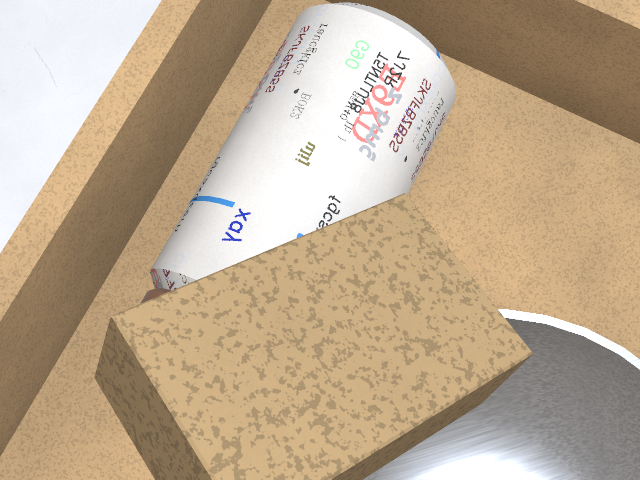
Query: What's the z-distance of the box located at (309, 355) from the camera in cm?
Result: 24.3
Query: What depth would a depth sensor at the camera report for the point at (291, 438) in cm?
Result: 22.8
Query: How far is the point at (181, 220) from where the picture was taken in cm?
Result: 31.7
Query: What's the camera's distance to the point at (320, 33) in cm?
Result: 32.4
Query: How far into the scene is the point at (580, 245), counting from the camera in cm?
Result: 37.1
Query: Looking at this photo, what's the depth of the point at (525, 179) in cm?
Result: 37.9
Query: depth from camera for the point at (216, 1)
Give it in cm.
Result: 33.4
